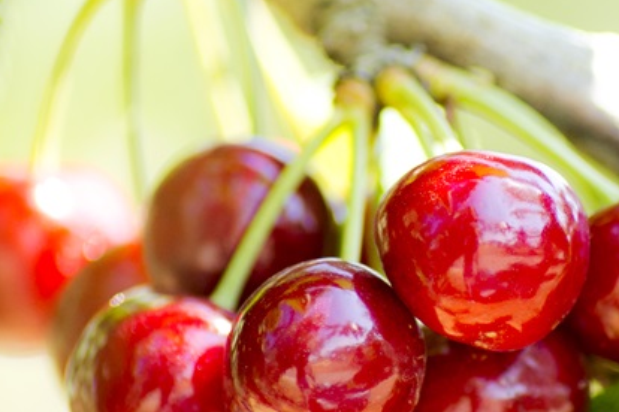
Planning a pinch grasp: is the dark red cherry at (485, 247) narrower than the 0.05 m finger gap? Format: JSON
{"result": true}
how far is it the green stem at (521, 126) to the dark red cherry at (485, 247)
[metres] Format: JSON
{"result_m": 0.028}
how far away is the dark red cherry at (485, 247) from the camera in this shot
[metres] Format: JSON
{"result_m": 0.190}
